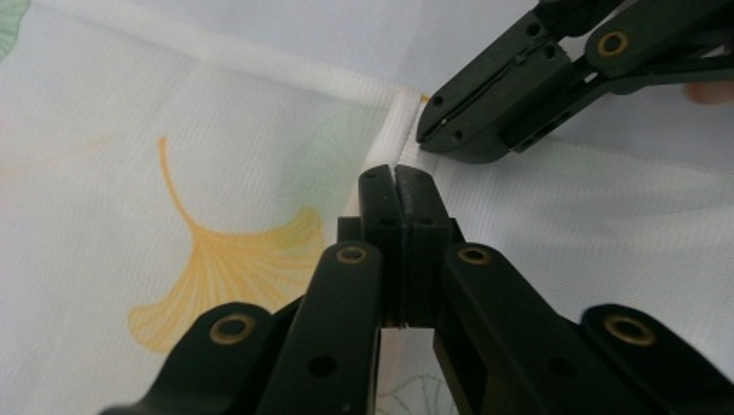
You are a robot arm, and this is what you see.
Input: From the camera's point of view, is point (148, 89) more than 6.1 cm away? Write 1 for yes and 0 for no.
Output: 1
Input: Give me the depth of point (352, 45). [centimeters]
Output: 13.0 cm
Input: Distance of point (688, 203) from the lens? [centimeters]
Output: 12.1 cm
